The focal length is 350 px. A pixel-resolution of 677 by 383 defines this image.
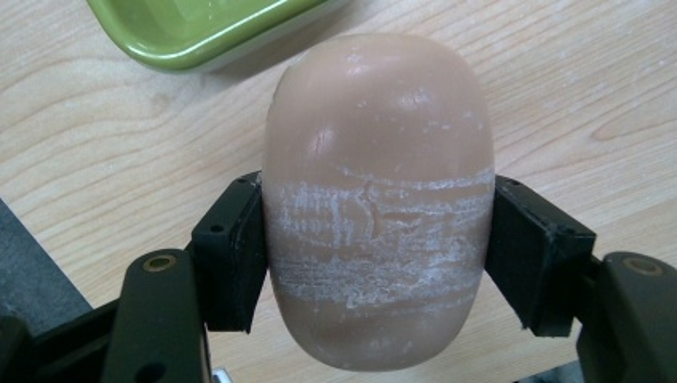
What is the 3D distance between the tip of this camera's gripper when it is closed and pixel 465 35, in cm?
8.9

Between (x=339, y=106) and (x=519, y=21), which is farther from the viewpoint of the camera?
(x=519, y=21)

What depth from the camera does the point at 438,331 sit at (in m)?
0.078

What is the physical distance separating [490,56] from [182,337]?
0.153 meters

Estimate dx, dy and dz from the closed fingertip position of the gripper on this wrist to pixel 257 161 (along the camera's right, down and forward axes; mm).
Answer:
(-47, -20, 47)

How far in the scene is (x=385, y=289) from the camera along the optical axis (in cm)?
7.4

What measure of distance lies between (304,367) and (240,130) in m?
0.140

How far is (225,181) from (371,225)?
11.0 cm

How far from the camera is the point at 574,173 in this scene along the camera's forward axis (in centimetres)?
16.4

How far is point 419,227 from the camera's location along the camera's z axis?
7.0 centimetres

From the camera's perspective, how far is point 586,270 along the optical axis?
6.9cm

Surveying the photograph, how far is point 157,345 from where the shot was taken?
0.050m

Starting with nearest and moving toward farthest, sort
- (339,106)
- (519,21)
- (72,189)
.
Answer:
(339,106), (519,21), (72,189)

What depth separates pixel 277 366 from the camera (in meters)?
0.200

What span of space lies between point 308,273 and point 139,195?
0.126 metres

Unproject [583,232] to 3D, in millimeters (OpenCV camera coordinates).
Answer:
(48, 8, 67)

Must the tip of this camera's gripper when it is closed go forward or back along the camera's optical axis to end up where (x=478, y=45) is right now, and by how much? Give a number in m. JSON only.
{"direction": "forward", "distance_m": 0.033}

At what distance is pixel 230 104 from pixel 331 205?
0.102 meters

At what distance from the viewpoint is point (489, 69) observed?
0.487ft

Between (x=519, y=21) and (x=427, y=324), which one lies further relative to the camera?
(x=519, y=21)

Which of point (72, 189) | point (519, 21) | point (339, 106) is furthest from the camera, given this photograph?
point (72, 189)

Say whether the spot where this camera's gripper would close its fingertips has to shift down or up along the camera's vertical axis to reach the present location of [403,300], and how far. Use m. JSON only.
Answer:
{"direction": "down", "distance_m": 0.017}

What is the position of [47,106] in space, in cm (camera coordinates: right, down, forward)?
(-12.7, -3.7, 15.0)

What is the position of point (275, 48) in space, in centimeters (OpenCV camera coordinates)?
(-2.6, -6.0, 14.4)

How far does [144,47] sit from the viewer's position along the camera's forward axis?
111 mm

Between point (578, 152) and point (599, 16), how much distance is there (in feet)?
0.189
